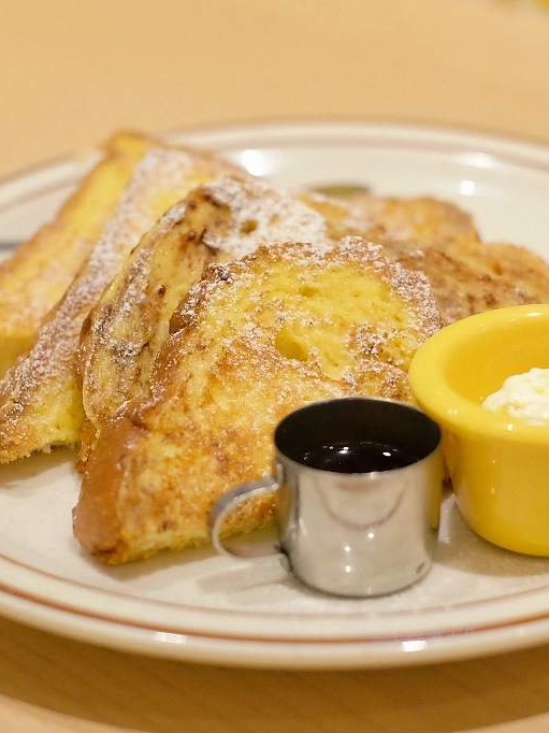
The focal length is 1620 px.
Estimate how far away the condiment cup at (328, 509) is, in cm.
37.4
